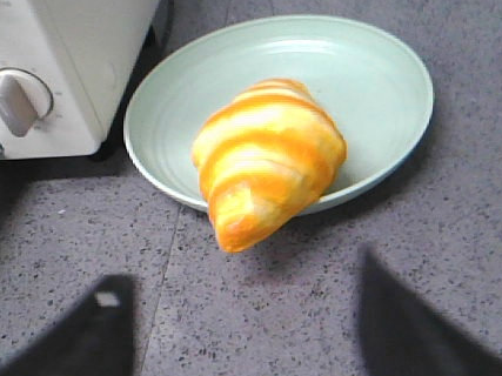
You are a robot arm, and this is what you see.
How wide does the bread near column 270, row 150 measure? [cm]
The estimated width of the bread near column 270, row 150 is 7.6 cm.
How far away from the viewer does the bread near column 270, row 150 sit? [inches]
The camera is separated from the bread near column 270, row 150 by 11.1 in.
